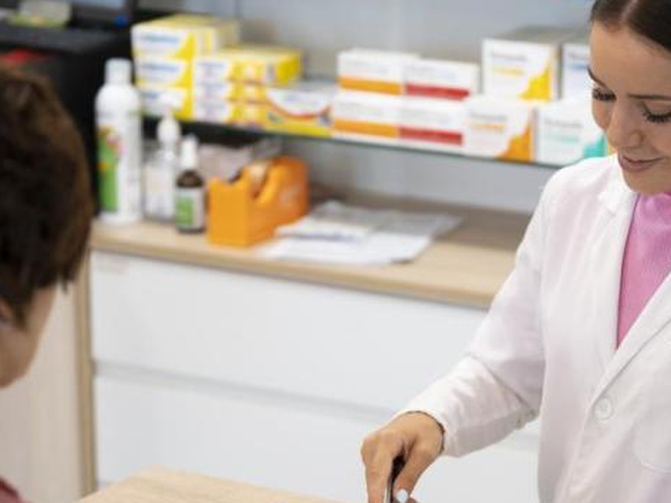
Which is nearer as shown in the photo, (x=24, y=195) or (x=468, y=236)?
(x=24, y=195)

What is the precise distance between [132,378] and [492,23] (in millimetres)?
1035

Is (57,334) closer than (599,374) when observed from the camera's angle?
No

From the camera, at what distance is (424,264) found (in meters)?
3.75

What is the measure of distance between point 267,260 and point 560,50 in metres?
0.69

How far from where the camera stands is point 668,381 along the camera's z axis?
223 cm

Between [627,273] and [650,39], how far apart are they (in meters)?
0.33

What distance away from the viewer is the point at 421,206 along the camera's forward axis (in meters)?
4.14

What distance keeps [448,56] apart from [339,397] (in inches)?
30.0

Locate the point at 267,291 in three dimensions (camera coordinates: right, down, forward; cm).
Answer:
(-13, 8, 384)

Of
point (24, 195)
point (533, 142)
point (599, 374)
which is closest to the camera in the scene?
point (24, 195)

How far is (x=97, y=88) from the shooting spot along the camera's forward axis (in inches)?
160

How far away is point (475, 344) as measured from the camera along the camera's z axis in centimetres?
250

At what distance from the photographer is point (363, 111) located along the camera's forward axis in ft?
12.6

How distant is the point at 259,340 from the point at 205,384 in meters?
0.19

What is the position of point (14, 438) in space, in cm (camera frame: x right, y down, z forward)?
(-67, 39, 411)

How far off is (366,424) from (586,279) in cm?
152

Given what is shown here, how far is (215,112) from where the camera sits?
3.98 metres

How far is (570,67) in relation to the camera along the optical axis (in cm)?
368

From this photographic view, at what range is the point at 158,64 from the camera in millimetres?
3989

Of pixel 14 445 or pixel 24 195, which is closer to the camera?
pixel 24 195

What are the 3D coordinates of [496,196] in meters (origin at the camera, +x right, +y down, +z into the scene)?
(0.34, -0.11, 4.11)

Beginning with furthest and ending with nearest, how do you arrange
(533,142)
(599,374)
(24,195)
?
(533,142) → (599,374) → (24,195)
